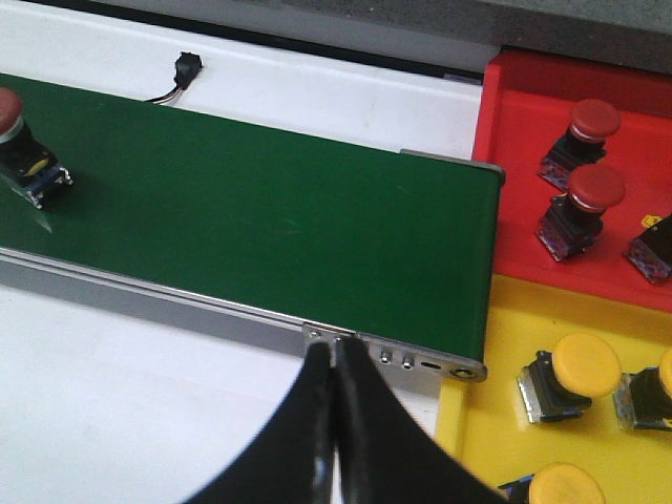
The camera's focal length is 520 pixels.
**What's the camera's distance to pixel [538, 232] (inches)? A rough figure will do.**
17 in.

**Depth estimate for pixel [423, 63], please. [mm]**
539 mm.

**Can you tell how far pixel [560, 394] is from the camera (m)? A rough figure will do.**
0.32 m.

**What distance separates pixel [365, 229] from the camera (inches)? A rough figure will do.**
14 in.

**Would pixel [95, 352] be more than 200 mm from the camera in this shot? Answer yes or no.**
Yes.

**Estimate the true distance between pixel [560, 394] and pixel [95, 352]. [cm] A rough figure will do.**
32 cm.

